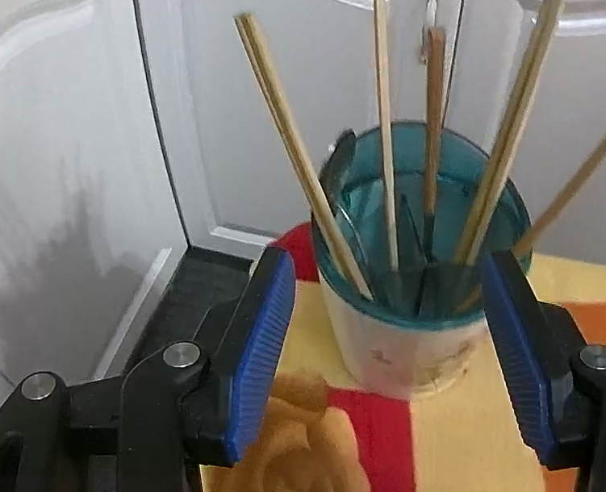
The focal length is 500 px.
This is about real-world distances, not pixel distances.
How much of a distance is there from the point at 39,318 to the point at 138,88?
0.369 meters

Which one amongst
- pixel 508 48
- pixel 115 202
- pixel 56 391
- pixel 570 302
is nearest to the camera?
pixel 56 391

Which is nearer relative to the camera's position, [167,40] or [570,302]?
[570,302]

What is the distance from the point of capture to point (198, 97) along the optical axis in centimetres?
72.4

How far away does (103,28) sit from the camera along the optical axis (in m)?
0.576

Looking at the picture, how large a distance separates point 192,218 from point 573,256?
69.8cm

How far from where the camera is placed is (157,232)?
34.59 inches

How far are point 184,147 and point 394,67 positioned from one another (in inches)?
15.40

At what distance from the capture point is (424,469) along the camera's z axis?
0.284 m

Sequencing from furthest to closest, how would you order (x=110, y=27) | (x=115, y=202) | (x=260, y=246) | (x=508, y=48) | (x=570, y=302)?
(x=260, y=246) > (x=115, y=202) > (x=110, y=27) > (x=508, y=48) > (x=570, y=302)

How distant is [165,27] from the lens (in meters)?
0.643

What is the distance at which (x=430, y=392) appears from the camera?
30.7 centimetres

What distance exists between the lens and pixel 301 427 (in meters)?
0.311

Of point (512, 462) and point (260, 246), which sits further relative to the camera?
point (260, 246)

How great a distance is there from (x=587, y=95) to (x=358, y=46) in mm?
305

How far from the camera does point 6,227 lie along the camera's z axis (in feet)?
1.637

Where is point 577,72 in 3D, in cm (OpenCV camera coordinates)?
(33.7, -20.7, 51.8)

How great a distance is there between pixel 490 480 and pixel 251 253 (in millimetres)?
733

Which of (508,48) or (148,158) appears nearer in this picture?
(508,48)

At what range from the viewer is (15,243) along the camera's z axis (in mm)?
519

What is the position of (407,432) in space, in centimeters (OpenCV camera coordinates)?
(6.2, 12.3, 30.2)

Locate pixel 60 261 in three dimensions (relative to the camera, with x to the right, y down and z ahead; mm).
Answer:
(-324, 34, 612)

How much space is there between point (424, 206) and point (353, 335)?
0.092 metres
